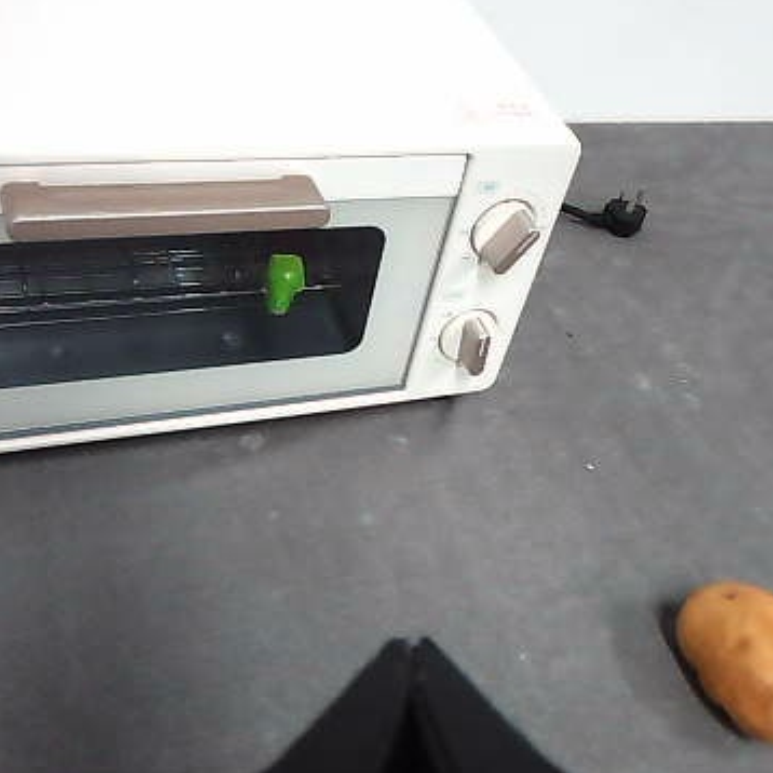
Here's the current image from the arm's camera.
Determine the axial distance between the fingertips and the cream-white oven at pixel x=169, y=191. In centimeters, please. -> 32.8 cm
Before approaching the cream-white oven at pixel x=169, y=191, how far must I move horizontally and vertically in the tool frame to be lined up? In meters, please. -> 0.103 m to the left; 0.038 m up
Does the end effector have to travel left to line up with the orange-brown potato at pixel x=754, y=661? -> no
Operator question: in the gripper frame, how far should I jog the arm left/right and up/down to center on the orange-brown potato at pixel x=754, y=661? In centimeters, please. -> 17.4 cm to the right; 19.2 cm down
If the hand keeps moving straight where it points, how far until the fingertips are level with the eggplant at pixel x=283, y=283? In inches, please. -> 15.8 in
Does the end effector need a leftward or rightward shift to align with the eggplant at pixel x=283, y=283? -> left
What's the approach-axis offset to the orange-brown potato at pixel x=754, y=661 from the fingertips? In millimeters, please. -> 328 mm
